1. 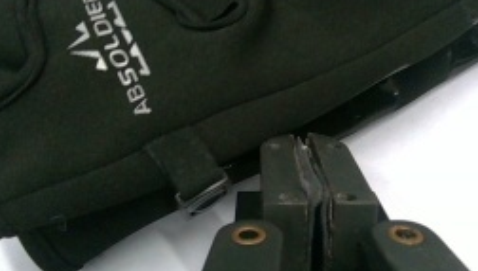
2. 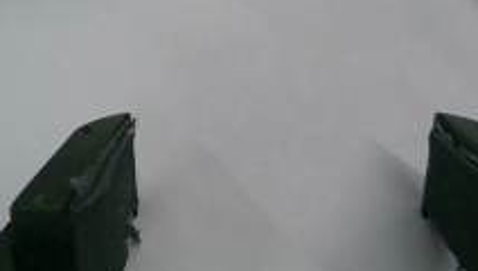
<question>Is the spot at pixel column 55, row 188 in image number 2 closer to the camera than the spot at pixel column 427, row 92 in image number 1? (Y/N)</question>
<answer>Y</answer>
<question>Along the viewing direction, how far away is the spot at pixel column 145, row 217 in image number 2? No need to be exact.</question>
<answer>0.11 m</answer>
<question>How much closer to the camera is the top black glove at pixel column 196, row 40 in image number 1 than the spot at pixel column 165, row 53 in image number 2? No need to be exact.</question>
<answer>0.03 m</answer>
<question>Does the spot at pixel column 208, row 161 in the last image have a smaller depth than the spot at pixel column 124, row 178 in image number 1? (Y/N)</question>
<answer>N</answer>
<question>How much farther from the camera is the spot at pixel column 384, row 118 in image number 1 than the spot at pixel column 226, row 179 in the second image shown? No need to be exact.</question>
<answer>0.02 m</answer>
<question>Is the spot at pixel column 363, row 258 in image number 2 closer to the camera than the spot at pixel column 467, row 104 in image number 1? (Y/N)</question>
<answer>Y</answer>
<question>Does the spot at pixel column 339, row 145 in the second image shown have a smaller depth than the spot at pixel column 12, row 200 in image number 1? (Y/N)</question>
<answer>N</answer>
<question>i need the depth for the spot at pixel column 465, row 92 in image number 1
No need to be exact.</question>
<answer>0.13 m</answer>
